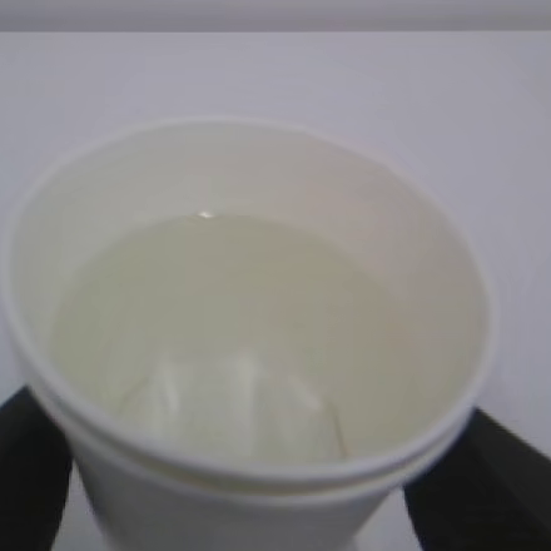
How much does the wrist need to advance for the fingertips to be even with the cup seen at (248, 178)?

0.7 inches.

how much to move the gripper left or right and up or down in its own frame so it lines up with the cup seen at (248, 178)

0.1 inches to the right / 1.7 inches up.

